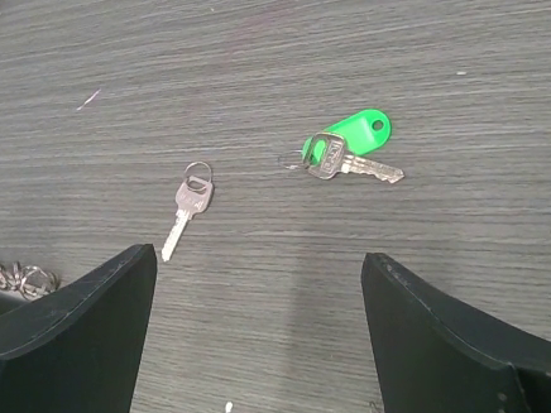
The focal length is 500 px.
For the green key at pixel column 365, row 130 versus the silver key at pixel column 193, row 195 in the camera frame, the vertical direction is up.
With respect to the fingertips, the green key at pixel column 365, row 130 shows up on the right side of the frame.
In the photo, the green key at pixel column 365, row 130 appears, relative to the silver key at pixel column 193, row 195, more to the right.
